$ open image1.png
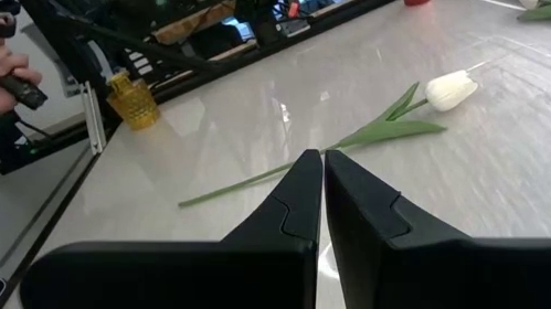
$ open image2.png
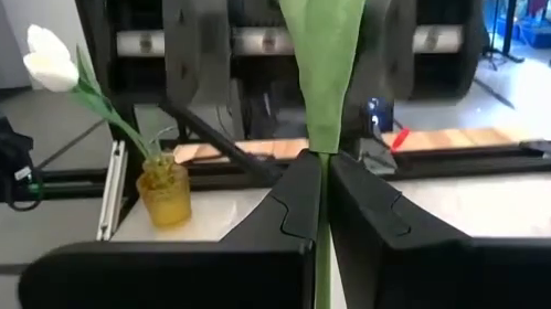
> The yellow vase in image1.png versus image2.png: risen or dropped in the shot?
risen
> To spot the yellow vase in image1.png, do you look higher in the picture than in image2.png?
yes
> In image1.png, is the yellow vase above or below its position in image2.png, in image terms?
above
